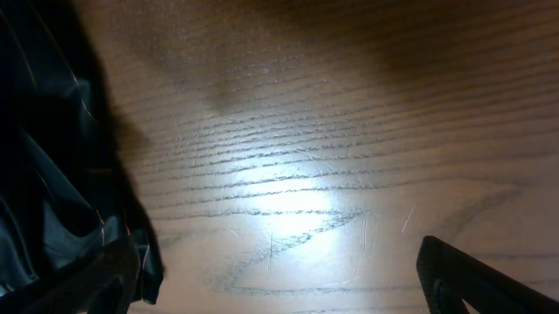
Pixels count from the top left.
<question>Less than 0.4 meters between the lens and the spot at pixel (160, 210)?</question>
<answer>Yes</answer>
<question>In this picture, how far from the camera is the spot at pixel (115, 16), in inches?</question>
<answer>5.2</answer>
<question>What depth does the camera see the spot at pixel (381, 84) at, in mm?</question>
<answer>136</answer>
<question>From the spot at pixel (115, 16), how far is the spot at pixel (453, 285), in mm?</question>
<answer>169</answer>
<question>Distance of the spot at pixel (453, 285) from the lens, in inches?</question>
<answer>3.0</answer>
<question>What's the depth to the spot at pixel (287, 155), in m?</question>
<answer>0.154</answer>
